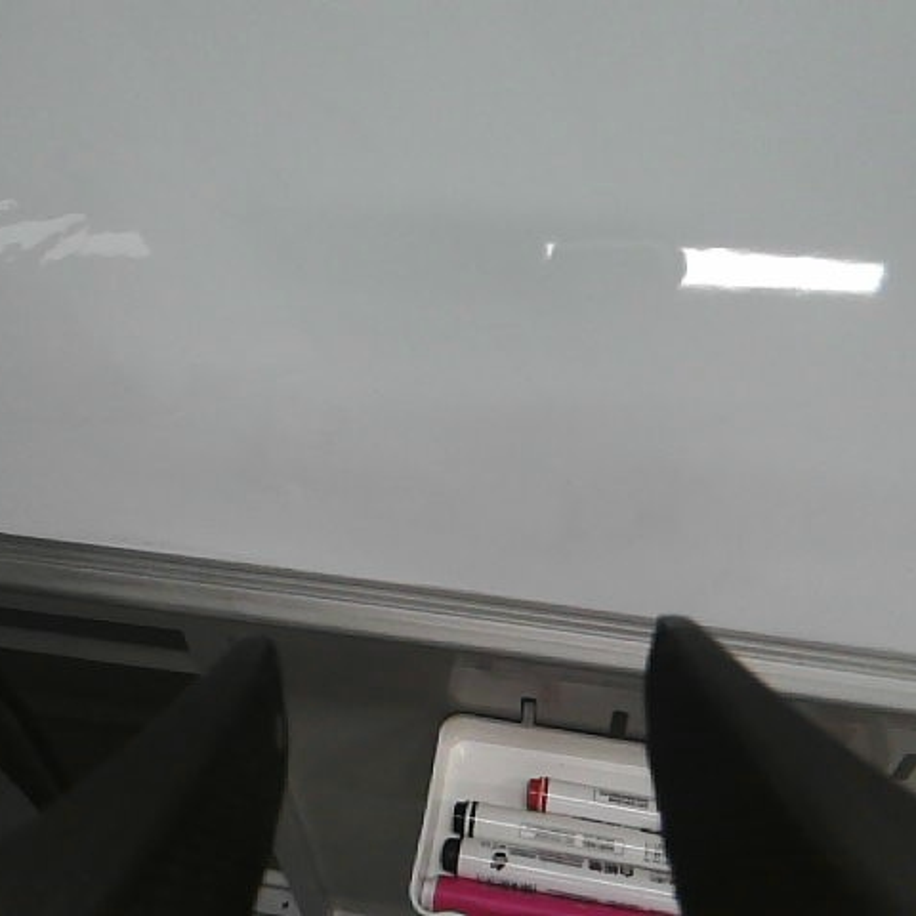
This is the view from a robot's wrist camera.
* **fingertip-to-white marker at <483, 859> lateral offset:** right by 0.3 in
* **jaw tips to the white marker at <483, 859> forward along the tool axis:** 8.1 in
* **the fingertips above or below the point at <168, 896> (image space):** above
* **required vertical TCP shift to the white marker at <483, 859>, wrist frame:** down by 9.1 in
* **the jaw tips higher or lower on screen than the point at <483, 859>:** higher
